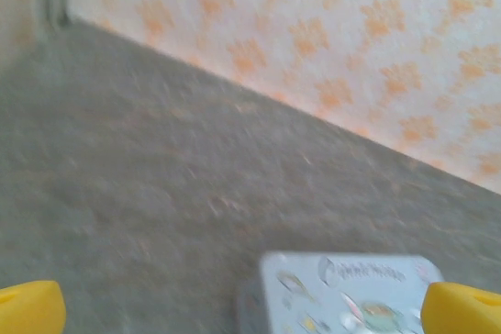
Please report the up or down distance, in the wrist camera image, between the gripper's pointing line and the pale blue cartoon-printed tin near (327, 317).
0.140 meters down
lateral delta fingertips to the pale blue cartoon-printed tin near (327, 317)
0.062 meters to the right
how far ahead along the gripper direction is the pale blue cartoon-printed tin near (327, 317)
0.117 meters
